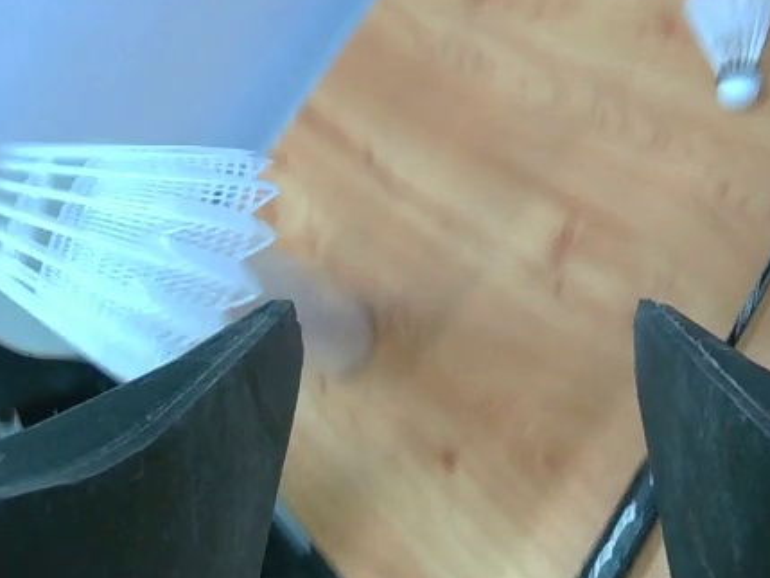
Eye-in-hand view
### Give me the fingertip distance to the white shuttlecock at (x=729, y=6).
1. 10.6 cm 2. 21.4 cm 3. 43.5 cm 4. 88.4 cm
3.

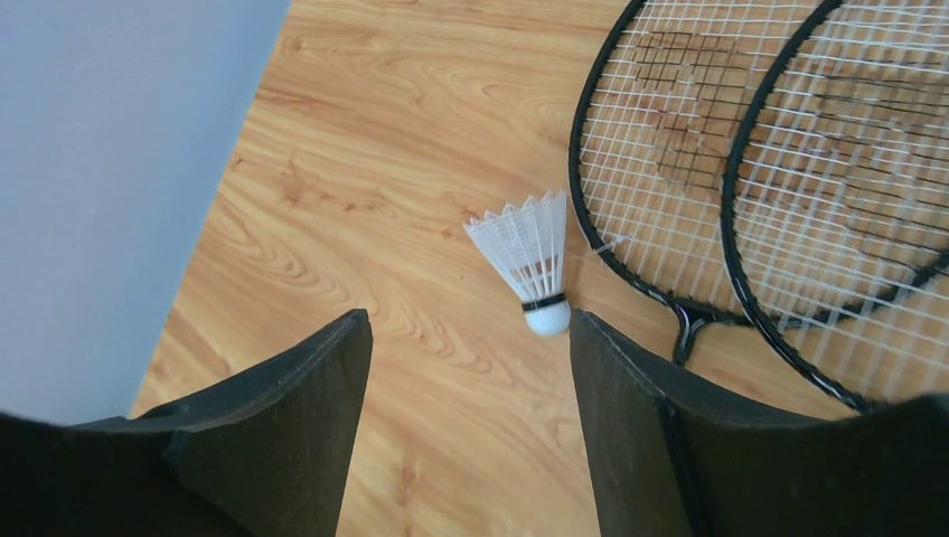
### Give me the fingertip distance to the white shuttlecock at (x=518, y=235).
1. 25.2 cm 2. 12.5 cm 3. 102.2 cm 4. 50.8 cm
2.

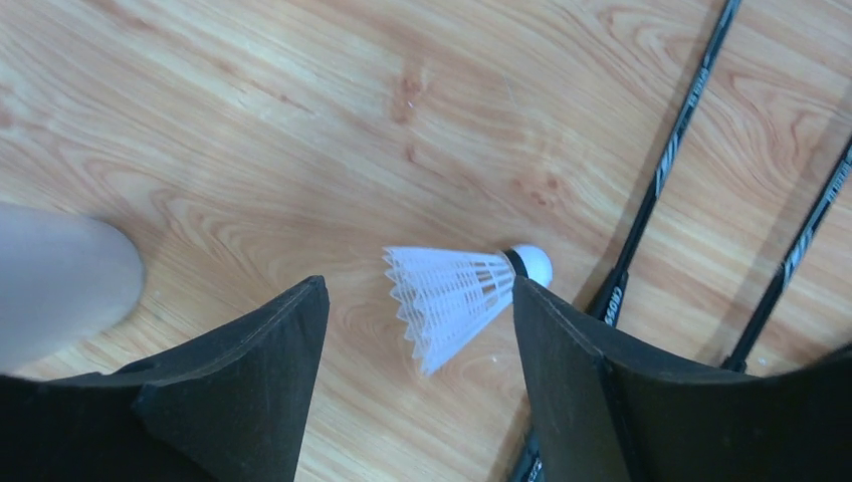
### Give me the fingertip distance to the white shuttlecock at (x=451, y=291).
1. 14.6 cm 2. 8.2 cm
2.

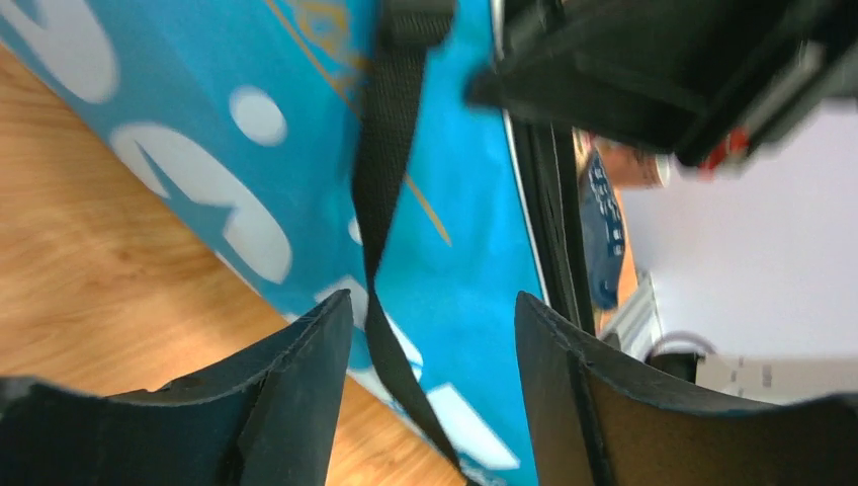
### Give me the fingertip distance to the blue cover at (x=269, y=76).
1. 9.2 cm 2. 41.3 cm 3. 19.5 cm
1.

